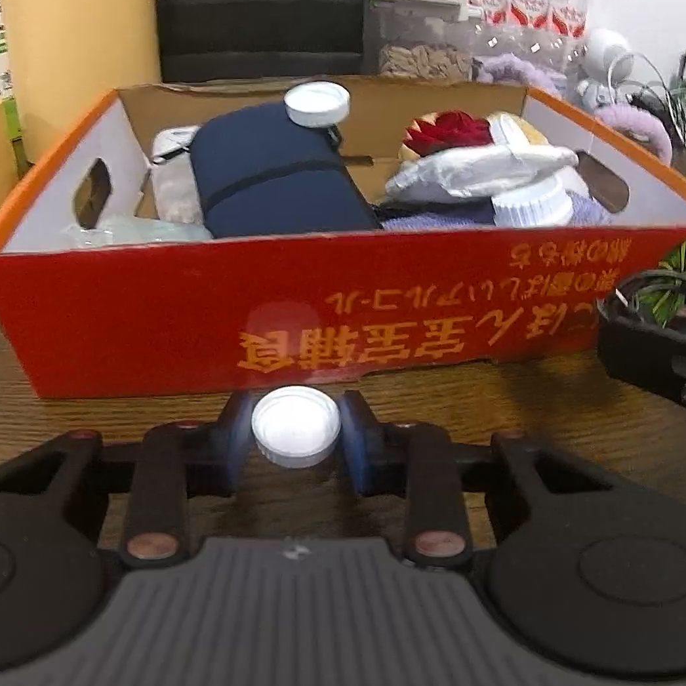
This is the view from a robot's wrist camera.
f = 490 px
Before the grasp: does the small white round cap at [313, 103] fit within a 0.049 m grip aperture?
Yep.
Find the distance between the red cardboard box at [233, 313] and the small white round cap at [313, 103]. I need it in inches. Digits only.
4.6
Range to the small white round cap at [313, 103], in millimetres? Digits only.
220
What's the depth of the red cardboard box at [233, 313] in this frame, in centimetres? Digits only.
15.6
